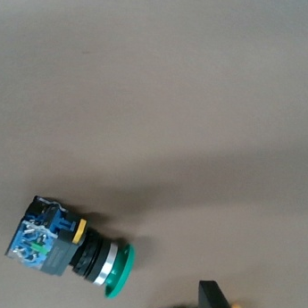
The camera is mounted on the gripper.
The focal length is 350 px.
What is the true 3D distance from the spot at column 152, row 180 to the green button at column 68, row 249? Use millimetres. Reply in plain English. The distance separating the spot at column 152, row 180 and the green button at column 68, row 249 is roughly 69 millimetres.
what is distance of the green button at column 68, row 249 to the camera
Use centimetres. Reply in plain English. The distance between the lens and the green button at column 68, row 249 is 21.2 centimetres.
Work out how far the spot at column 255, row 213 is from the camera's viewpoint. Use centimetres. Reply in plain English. The z-distance from the camera to the spot at column 255, row 213 is 23.5 centimetres.
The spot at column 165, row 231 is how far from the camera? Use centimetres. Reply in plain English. The distance from the camera to the spot at column 165, row 231 is 24.1 centimetres.
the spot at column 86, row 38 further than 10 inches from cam No
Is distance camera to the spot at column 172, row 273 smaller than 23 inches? Yes
